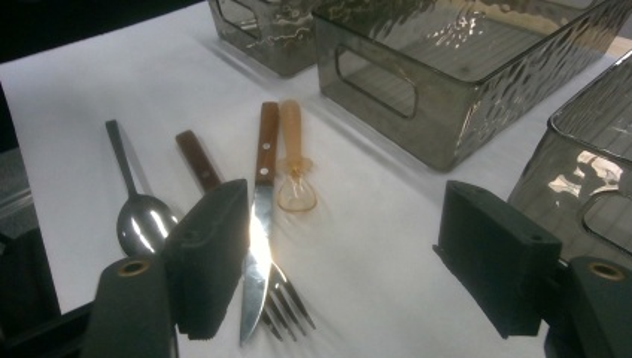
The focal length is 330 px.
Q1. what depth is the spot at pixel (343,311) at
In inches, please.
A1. 7.0 inches.

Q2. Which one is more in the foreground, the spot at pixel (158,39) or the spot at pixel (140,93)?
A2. The spot at pixel (140,93).

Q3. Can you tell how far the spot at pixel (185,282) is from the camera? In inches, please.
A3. 2.6 inches.

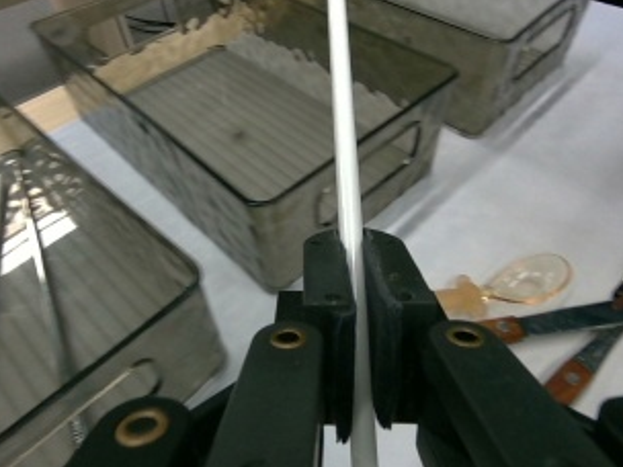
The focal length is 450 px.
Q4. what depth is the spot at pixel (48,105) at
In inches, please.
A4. 15.4 inches.

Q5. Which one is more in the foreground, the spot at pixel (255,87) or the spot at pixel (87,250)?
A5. The spot at pixel (87,250).

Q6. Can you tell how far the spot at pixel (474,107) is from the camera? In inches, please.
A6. 12.4 inches.

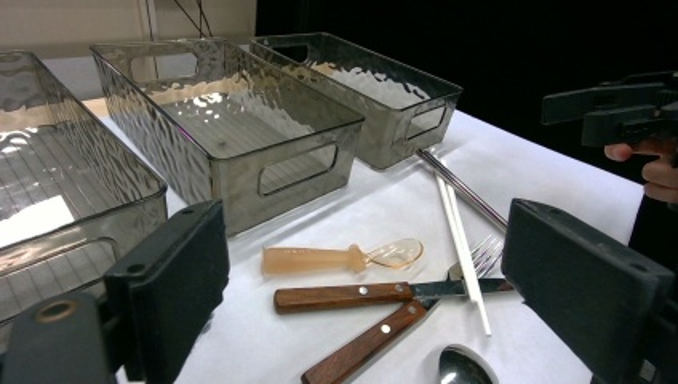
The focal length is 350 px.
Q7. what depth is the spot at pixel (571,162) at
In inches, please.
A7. 19.9 inches.

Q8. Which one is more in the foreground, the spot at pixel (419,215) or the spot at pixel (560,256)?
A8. The spot at pixel (560,256).

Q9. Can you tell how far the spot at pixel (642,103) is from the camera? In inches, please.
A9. 11.0 inches.

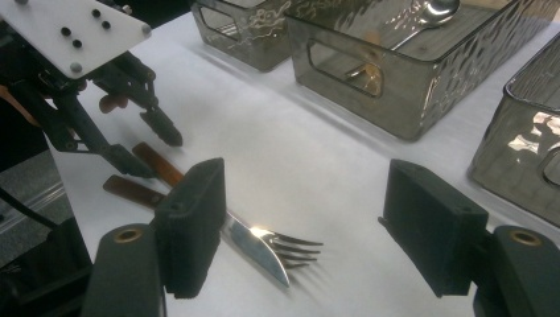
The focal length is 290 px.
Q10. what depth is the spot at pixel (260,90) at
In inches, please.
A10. 12.7 inches.

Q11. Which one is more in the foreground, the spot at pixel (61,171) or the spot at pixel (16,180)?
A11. The spot at pixel (61,171).

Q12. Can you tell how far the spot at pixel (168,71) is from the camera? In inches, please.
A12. 15.1 inches.

